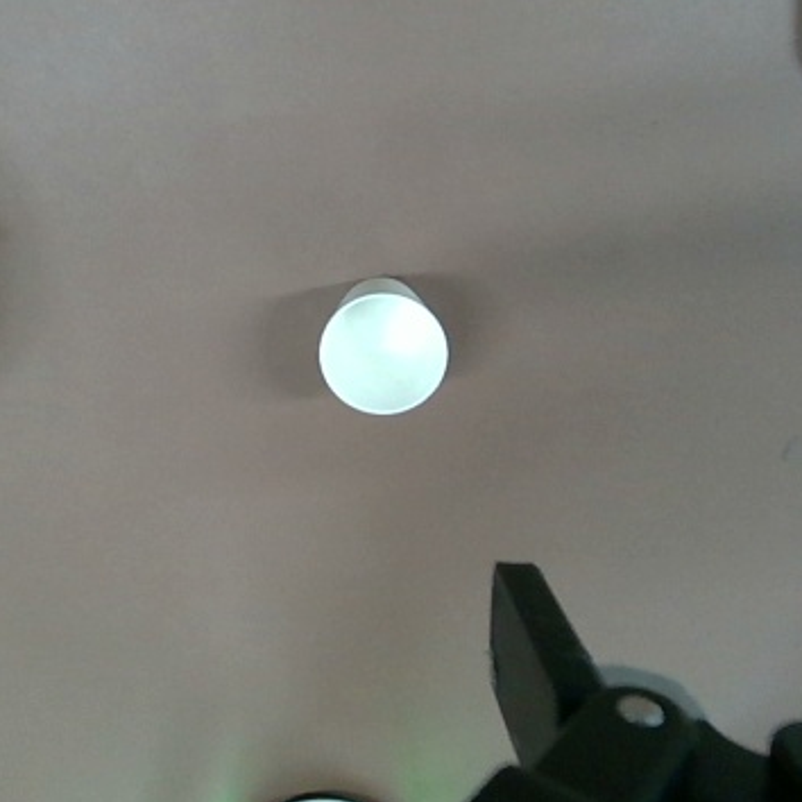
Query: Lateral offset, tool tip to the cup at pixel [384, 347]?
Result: 6.6 centimetres right
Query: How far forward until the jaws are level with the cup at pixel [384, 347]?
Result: Around 35.5 centimetres
